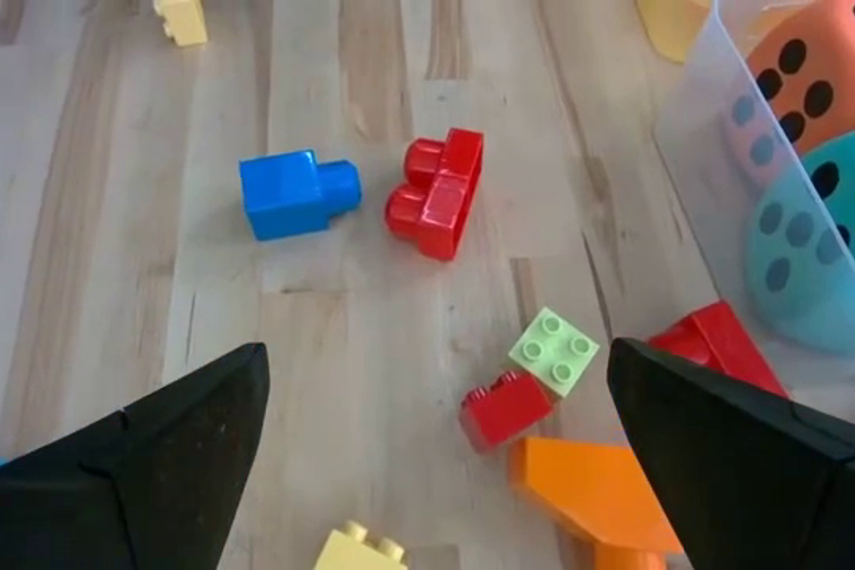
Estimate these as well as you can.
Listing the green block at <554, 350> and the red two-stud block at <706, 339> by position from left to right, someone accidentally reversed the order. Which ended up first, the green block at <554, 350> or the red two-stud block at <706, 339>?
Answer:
The red two-stud block.
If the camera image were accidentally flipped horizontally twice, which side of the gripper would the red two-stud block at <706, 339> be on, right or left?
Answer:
Right.
